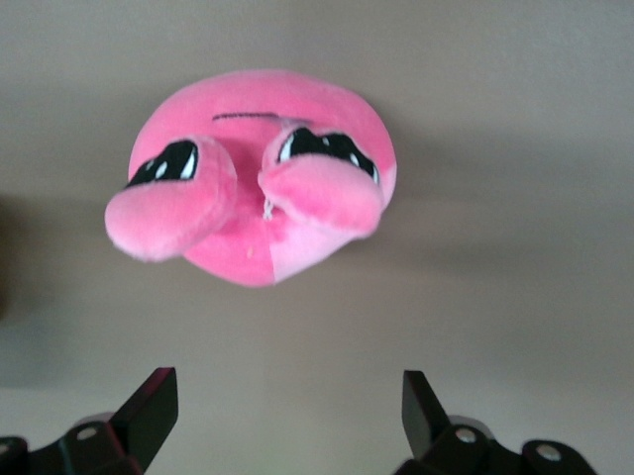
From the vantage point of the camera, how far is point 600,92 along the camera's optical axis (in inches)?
12.21

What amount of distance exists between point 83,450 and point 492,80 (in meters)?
0.344

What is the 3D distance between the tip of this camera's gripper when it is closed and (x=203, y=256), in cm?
10.1

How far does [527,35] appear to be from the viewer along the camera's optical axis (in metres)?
0.294

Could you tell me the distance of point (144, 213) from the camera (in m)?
0.147

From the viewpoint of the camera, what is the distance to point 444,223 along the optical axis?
1.189 ft

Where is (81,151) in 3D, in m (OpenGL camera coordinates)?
(-0.213, 0.078, -0.341)

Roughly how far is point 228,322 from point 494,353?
0.982ft

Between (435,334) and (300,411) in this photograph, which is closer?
(435,334)

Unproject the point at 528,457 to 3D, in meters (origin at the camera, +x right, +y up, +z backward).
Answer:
(0.052, -0.054, -0.094)

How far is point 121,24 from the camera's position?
297mm

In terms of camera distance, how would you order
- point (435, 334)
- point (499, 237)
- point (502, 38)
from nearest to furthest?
point (502, 38), point (499, 237), point (435, 334)

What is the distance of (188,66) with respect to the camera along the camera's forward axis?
0.309 m

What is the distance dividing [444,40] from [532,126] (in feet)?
0.346

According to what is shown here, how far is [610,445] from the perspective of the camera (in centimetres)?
48.8

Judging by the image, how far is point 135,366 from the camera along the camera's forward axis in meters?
0.450

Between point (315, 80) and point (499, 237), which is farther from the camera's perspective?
point (499, 237)

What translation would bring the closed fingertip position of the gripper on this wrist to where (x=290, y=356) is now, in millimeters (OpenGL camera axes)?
(-22, -75, -273)

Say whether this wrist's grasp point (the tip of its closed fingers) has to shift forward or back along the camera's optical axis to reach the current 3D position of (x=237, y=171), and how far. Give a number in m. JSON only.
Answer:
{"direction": "forward", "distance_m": 0.020}

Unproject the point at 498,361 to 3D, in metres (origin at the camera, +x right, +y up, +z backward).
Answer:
(0.204, -0.140, -0.433)

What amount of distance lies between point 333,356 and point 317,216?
12.42 inches

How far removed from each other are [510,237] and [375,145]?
0.634 ft

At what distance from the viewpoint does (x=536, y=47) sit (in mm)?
297

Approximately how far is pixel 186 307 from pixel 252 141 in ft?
0.911

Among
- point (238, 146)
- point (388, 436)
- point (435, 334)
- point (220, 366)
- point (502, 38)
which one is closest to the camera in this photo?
point (238, 146)

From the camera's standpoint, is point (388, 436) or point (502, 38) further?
point (388, 436)

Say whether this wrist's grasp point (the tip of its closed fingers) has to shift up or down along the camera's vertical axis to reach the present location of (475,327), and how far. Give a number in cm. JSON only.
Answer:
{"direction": "down", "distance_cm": 3.6}
